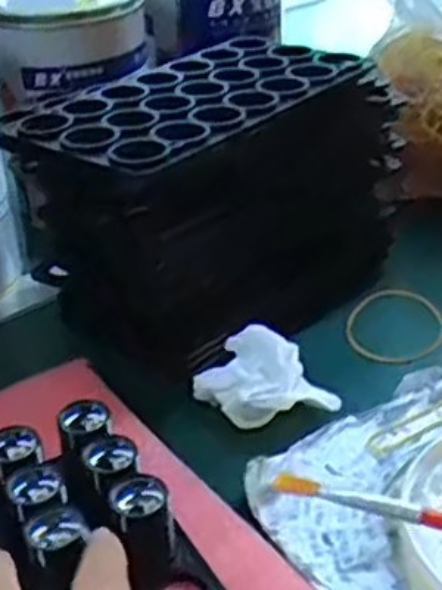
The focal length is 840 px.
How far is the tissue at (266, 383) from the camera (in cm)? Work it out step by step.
Endpoints: (246, 327), (338, 410)
Physical span ~ 6.2 cm
Apparent span = sqrt((338 - 246)**2 + (410 - 327)**2) = 124 px
Depth = focal length * physical span / apparent span = 840 * 6.2 / 124 = 42.0 cm
